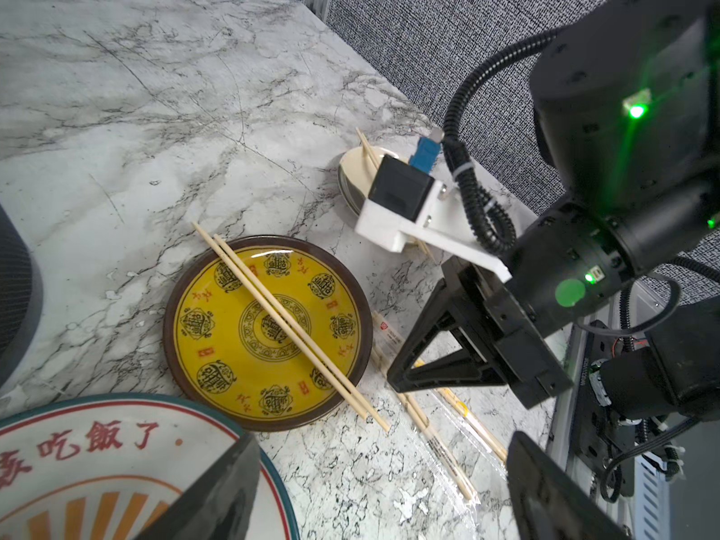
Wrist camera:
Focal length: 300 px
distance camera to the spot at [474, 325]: 6.4 inches.
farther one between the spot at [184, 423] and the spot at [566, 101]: The spot at [184, 423].
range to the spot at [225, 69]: 15.1 inches.
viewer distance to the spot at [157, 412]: 6.8 inches.
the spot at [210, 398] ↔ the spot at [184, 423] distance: 0.8 inches.
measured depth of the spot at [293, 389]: 8.6 inches.
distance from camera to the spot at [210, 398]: 7.6 inches.
